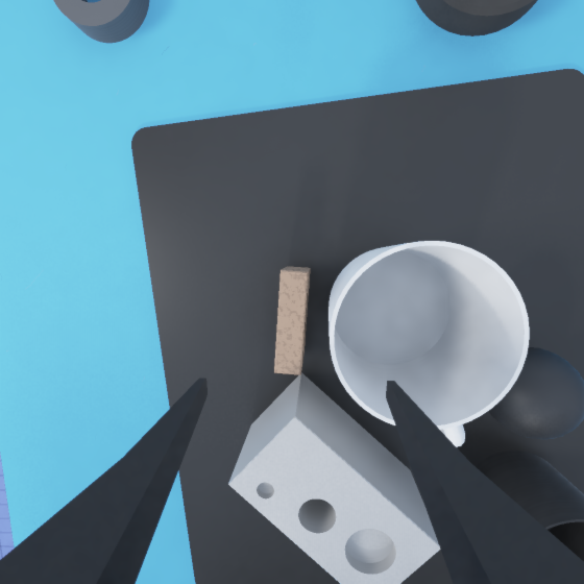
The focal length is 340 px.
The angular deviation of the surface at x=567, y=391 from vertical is 65°.
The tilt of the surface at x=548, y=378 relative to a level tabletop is 39°.
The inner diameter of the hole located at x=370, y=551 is 1 inch.
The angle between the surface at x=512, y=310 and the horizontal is 89°.
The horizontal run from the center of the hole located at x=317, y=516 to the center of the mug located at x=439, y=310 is 5 inches.
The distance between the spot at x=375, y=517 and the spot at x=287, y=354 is 4 inches.
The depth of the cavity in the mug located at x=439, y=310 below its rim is 3 inches.
